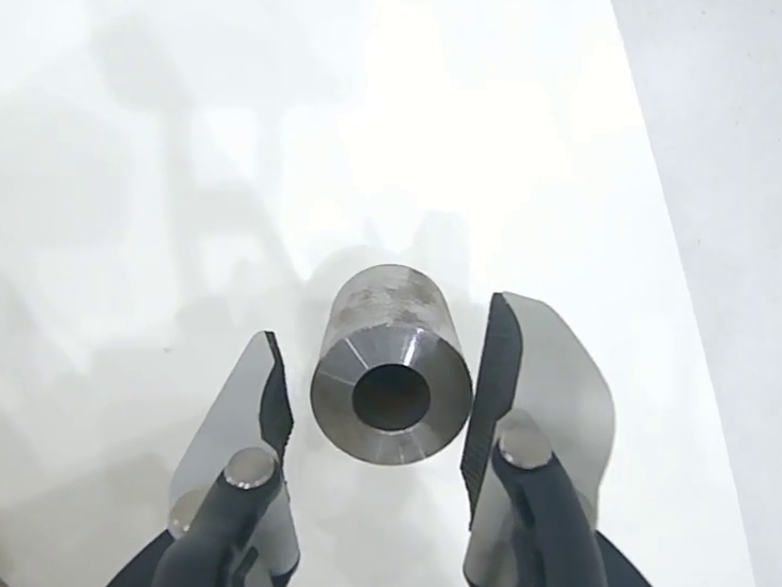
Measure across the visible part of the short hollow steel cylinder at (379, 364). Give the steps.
Actual size ≈ 3.0 cm
Opposite edges: (319, 364), (466, 364)
Size in the image = 466 - 319 = 147 px
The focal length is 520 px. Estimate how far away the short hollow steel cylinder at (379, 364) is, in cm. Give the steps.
Distance from the camera = focal length × actual size / size in the image = 520 × 3.0 / 147 = 10.6 cm
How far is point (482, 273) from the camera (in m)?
0.161
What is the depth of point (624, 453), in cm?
18.9
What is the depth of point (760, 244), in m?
0.703
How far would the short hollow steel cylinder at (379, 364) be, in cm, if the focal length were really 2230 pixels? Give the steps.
Distance from the camera = focal length × actual size / size in the image = 2230 × 3.0 / 147 = 45.5 cm
